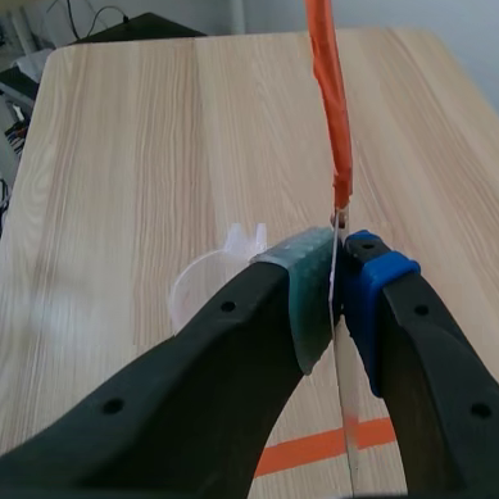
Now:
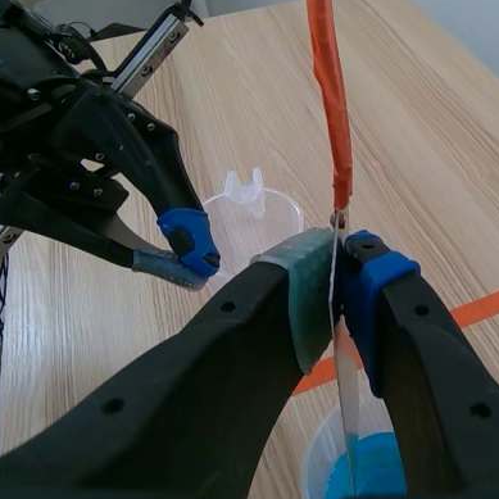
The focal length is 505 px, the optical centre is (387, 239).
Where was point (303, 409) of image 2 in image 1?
[268, 492]
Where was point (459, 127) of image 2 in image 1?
[476, 198]
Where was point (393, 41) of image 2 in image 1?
[423, 91]
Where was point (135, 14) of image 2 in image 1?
[171, 5]
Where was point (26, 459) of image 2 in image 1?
on the gripper
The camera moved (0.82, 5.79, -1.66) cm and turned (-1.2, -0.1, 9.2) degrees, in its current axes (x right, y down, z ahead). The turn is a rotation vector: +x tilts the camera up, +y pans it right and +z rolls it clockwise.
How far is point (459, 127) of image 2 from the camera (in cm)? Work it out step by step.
Match in image 1: (476, 198)
Lens distortion: small
Corrected for the turn = (476, 198) rotated by (1.2, 0.1, -9.2) degrees = (469, 174)
Disparity in y = 174 − 127 = 47 px
Pixels from centre = 174 − 239 = -65 px
Depth = (focal length × move down − pixels from centre × move ahead) ÷ disparity = (505 × 5.79 − (-65) × (-1.66)) ÷ 47 = (2923.95 − 107.9) ÷ 47 = 2816.05 ÷ 47 = 59.9 cm
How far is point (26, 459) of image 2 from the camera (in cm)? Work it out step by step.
Match in image 1: it moves with the camera, so can't triangulate
Depth by eye ≈ 5.5 cm
